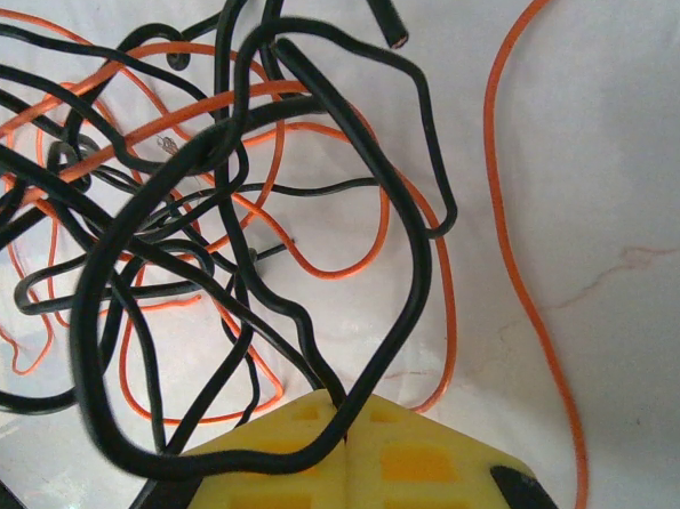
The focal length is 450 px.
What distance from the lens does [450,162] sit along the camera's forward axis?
90 mm

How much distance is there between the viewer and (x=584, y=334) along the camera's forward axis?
84mm

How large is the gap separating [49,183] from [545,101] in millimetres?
81

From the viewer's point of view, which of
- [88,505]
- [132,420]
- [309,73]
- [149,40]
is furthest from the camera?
[88,505]

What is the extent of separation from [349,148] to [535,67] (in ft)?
0.138

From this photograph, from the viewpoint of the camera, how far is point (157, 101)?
13.8cm

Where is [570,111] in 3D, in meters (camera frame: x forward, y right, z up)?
(0.076, 0.040, 0.025)

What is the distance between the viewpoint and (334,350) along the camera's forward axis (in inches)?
4.76

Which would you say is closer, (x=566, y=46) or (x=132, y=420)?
(x=566, y=46)

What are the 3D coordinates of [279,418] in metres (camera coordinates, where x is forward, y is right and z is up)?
(0.078, -0.011, -0.029)

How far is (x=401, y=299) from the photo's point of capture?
0.105 meters

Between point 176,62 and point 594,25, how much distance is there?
0.107 m

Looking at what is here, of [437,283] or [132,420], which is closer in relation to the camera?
[437,283]

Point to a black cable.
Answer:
(402,332)

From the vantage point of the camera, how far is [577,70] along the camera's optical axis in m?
0.074

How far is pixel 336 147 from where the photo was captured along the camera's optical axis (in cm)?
10.5

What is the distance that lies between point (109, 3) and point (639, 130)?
152mm

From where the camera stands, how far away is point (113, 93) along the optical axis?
0.151 m
